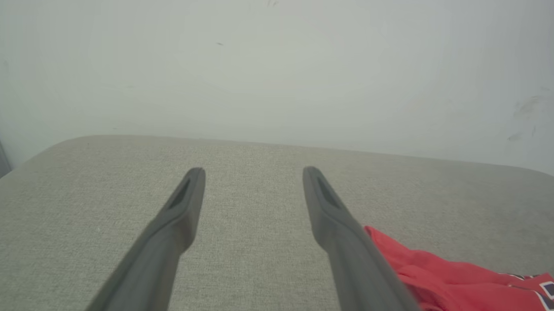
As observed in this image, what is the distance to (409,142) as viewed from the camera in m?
0.728

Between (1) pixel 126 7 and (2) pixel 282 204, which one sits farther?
(1) pixel 126 7

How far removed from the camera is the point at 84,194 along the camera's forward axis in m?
0.299

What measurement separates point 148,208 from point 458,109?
78.7 centimetres

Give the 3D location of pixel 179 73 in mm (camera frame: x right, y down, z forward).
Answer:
(-233, -199, 584)

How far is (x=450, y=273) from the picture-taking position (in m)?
0.242

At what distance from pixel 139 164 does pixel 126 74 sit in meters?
0.331

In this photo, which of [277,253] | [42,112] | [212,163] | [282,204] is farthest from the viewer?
[42,112]

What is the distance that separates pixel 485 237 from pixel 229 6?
0.596 metres

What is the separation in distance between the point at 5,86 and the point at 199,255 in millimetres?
744

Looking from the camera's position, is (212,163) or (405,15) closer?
(212,163)

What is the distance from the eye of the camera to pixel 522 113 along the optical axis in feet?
2.347

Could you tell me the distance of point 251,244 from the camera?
263 mm

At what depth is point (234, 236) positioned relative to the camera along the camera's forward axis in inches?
10.61

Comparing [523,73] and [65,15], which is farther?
[523,73]

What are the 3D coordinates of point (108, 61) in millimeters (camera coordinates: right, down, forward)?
(-398, -223, 559)

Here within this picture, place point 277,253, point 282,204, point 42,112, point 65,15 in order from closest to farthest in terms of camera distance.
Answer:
point 277,253 < point 282,204 < point 65,15 < point 42,112

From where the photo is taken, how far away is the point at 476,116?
0.709 m

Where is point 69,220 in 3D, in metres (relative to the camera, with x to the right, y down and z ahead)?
(-0.231, 0.072, 0.258)

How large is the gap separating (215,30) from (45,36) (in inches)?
15.44

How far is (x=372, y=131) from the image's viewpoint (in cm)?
70.0

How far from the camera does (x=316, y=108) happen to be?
0.652 m

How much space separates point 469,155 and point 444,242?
0.610m
